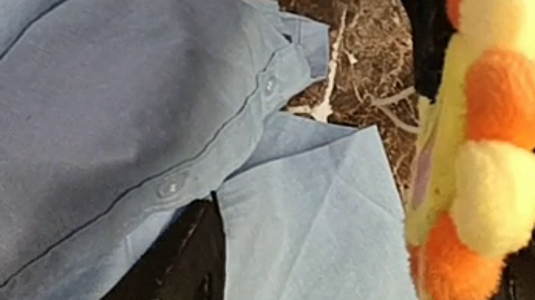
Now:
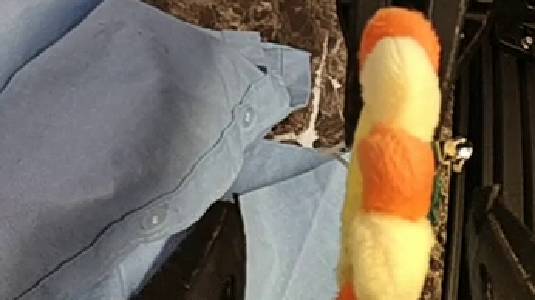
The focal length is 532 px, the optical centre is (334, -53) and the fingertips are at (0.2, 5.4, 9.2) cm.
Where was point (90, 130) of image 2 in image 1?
[109, 89]
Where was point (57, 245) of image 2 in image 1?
[73, 209]
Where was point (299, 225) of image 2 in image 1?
[310, 200]
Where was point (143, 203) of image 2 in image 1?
[163, 169]
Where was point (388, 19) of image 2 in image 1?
out of view
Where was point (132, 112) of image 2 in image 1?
[155, 72]
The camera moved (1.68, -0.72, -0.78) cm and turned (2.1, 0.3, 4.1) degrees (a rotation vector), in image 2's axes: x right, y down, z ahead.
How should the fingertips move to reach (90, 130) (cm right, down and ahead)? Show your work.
Match in image 1: (109, 89)
Lens distortion: too large to triangulate
Depth: about 20.2 cm
Right of the camera: about -10.4 cm
Down from the camera: about 7.8 cm
From the fingertips = (right, down, depth) - fingertips = (-10.4, 7.8, 20.2) - (0.2, 5.4, 9.2) = (-10.6, 2.4, 11.0) cm
Between the fingers? no
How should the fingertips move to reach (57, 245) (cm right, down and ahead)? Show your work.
Match in image 1: (73, 209)
Lens distortion: too large to triangulate
Depth: about 14.4 cm
Right of the camera: about -9.4 cm
Down from the camera: about 10.1 cm
From the fingertips = (right, down, depth) - fingertips = (-9.4, 10.1, 14.4) - (0.2, 5.4, 9.2) = (-9.6, 4.7, 5.2) cm
Between the fingers? no
